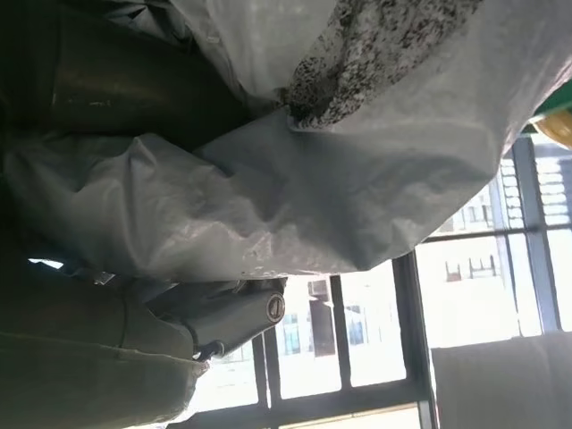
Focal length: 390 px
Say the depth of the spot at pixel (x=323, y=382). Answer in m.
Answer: Maybe 2.73 m.
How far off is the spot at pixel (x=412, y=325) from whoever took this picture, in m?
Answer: Close to 2.82 m.
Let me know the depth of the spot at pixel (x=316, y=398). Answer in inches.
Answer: The camera is 107 in from the spot at pixel (x=316, y=398).
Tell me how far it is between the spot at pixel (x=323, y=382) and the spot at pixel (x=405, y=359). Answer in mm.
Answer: It's about 642 mm.
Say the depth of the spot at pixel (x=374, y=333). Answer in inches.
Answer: Depth: 111 in.
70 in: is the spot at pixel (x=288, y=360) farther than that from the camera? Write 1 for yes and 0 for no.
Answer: 1
